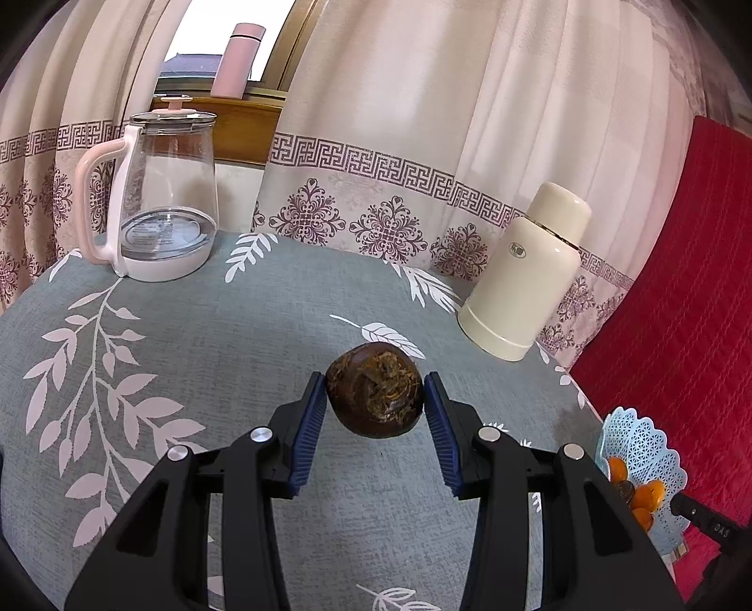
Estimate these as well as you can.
<question>how far away is the dark brown fruit near column 374, row 387 from the camera in this shot
Measure in cm. Tell me briefly.</question>
<answer>Somewhere near 11.0 centimeters.</answer>
<question>Can you estimate how wide the dark brown fruit near column 374, row 387 actually is, in cm? Tell me briefly.</question>
<answer>Roughly 3.8 centimeters.</answer>
